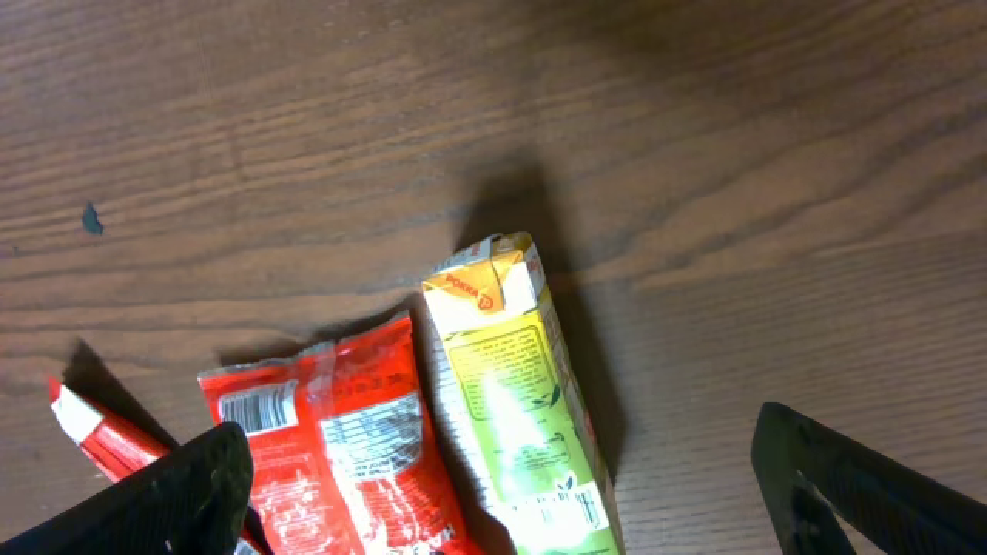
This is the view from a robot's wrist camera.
Find the offset of the bigger packet at pixel x=350, y=494 from the fingertip point, expressed in the gripper frame. -> Left: 2.4 inches / down: 4.1 inches / forward: 3.4 inches
Is the yellow-green juice carton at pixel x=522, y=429 on the gripper's right or left side? -> Right
What forward advance puts the fingertips level with the yellow-green juice carton? -> 2.7 inches
